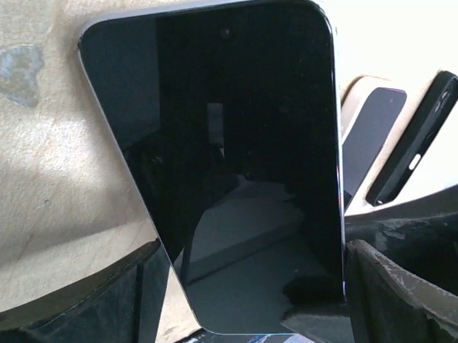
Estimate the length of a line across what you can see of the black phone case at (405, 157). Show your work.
Physical size ≈ 15.1 cm
Edge pixels: (378, 204), (454, 75)
Apparent size = sqrt((454 - 378)^2 + (204 - 75)^2) = 150 px
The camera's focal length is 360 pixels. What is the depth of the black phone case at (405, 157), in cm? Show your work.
Distance = focal length * physical size / apparent size = 360 * 15.1 / 150 = 36.2 cm
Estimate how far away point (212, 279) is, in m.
0.148
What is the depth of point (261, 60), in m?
0.097
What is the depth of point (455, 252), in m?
0.168
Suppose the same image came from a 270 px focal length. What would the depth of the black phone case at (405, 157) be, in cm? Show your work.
Distance = focal length * physical size / apparent size = 270 * 15.1 / 150 = 27.2 cm
